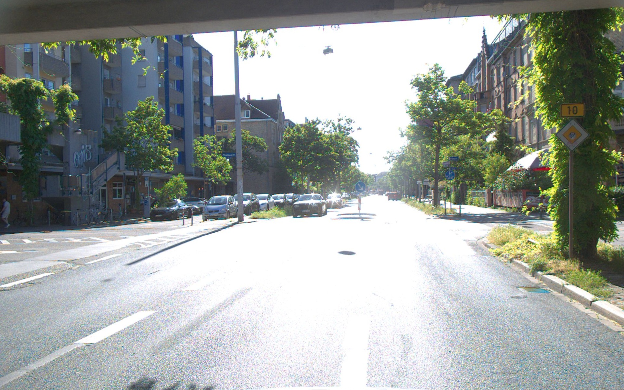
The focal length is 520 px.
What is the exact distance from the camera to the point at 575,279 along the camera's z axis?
328 inches

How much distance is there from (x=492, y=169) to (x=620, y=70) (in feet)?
116

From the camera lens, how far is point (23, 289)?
30.8ft

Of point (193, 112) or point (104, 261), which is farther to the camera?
point (193, 112)

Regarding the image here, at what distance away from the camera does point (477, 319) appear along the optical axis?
250 inches

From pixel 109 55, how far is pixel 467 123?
29.6 metres

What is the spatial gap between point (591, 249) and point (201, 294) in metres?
7.50

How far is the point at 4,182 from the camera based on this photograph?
117 ft

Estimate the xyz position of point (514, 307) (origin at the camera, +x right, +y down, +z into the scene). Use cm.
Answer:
(264, 147, 703)

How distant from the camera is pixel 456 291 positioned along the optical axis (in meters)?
8.20

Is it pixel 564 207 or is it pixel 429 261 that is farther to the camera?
pixel 429 261

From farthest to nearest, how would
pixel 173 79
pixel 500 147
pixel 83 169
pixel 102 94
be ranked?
pixel 173 79 > pixel 102 94 > pixel 500 147 > pixel 83 169

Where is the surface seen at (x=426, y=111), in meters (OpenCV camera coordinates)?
(7.62, -5.30, 36.43)

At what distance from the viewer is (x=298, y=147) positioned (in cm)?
4976

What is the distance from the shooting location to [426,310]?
22.7 ft

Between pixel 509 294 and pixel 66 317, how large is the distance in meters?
6.31

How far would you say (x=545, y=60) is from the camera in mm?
10454

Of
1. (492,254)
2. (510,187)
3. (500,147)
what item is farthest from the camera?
(500,147)

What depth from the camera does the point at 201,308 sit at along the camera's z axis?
7110 millimetres

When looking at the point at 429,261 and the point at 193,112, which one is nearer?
the point at 429,261

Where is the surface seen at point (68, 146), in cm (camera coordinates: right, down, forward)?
(-1647, -285, 3476)

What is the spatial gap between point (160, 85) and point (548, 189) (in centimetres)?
5642

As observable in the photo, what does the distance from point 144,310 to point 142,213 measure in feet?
132
